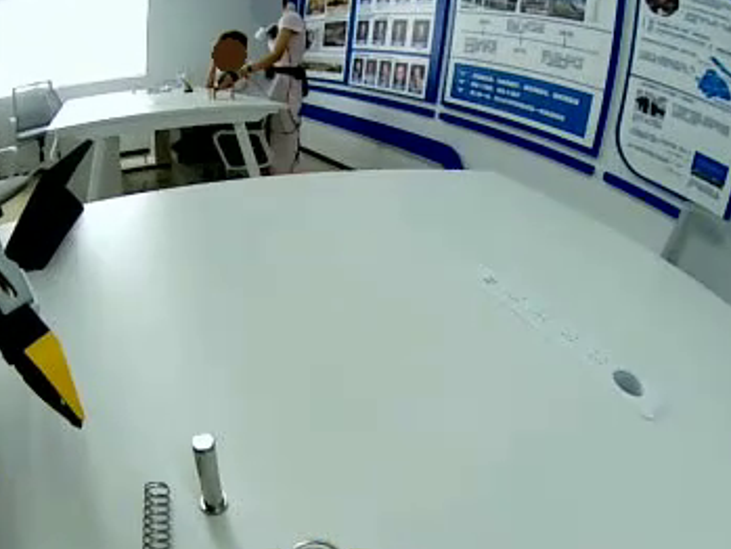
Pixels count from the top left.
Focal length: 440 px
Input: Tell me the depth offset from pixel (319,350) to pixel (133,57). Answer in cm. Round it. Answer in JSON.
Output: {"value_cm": 314}
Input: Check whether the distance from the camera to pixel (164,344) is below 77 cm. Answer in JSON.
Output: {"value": true}
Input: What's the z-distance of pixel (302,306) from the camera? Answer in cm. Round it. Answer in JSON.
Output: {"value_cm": 42}
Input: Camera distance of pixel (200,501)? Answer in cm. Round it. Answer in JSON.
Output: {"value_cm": 22}
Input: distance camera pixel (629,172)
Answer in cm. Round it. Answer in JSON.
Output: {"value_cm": 185}
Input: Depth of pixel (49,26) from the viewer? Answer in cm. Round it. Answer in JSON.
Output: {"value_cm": 287}
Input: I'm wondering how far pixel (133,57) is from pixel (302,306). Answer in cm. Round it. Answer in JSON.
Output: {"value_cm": 434}
